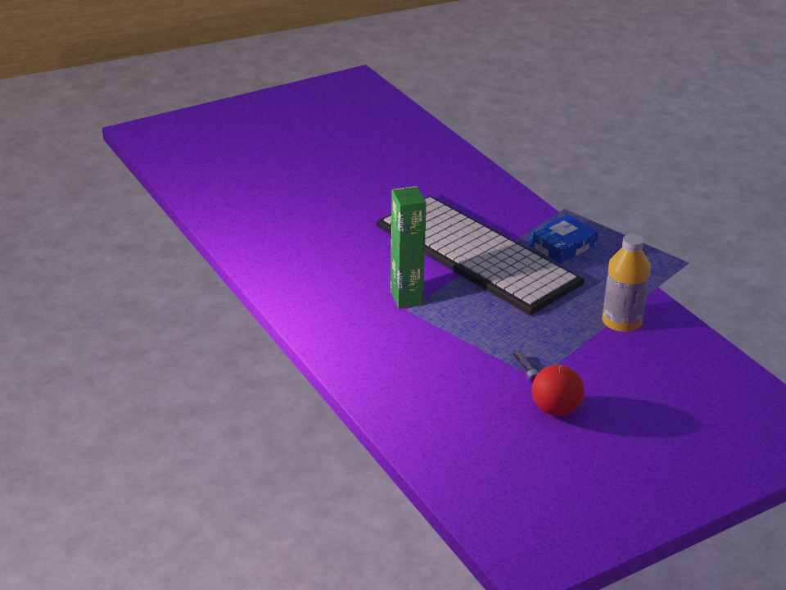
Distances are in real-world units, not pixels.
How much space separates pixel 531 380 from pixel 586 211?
2.042 metres

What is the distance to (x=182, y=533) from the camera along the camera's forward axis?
2.803 m

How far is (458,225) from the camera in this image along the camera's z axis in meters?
2.258

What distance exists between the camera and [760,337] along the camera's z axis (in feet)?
11.156

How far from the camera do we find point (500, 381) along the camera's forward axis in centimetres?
193.7

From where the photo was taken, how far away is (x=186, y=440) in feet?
9.994

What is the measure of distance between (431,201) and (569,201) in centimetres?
169.2

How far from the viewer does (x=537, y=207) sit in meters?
2.344

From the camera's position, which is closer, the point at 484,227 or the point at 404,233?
the point at 404,233

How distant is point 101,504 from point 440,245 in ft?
3.661

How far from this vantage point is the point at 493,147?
4224mm

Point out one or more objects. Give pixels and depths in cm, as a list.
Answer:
- bolt [526,366]: 194.5 cm
- keyboard [491,259]: 217.3 cm

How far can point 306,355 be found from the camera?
6.507 ft

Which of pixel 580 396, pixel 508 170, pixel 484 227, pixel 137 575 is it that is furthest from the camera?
pixel 508 170

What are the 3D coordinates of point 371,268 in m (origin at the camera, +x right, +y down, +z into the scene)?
(-0.036, -0.044, 2.178)

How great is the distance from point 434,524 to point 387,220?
27.48 inches

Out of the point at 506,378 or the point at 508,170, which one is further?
the point at 508,170

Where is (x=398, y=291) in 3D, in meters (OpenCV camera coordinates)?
(0.008, -0.006, 2.068)
